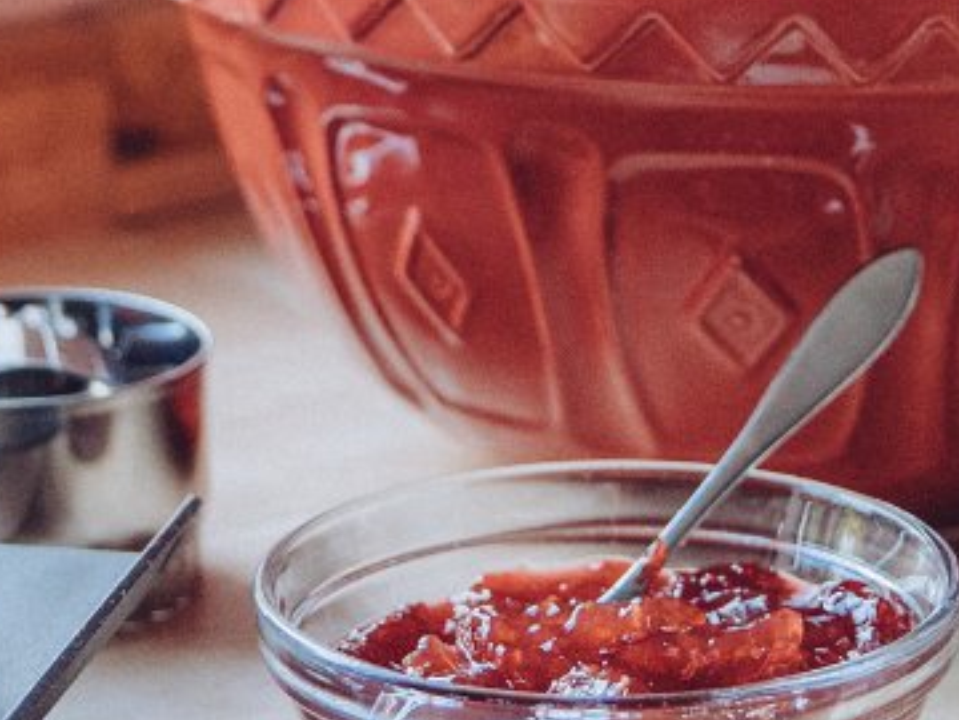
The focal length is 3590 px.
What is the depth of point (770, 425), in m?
0.76
